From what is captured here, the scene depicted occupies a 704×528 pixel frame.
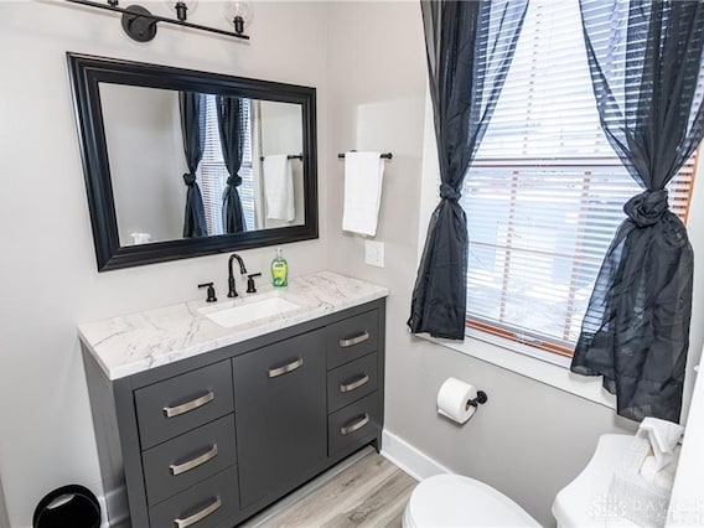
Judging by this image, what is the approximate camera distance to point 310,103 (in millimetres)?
2170

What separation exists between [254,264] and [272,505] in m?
1.18

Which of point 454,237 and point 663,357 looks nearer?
point 663,357

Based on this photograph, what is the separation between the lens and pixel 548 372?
60.0 inches

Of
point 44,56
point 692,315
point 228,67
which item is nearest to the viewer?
point 692,315

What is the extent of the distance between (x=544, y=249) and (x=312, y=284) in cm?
116

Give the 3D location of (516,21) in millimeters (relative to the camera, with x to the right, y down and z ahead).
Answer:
(580, -859, 1437)

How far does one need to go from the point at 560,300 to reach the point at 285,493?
4.83 ft

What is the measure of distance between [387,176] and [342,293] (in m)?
0.62

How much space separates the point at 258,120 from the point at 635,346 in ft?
5.93

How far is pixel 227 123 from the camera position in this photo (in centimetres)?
188

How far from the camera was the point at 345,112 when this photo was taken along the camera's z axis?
216 cm

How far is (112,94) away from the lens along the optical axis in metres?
1.54

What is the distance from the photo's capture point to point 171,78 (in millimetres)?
1664

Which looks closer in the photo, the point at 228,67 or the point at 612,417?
the point at 612,417

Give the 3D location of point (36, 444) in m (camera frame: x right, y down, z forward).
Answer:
(-1.28, 0.73, 1.57)

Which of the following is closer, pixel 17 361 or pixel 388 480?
pixel 17 361

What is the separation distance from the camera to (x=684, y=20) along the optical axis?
1.08 m

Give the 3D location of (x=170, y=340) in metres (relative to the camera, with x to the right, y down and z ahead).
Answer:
(-0.67, 0.28, 1.44)

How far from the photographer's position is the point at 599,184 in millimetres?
1332

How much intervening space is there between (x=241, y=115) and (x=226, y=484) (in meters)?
1.64

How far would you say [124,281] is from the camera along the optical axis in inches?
66.2

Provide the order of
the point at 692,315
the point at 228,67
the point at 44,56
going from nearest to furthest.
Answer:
the point at 692,315, the point at 44,56, the point at 228,67
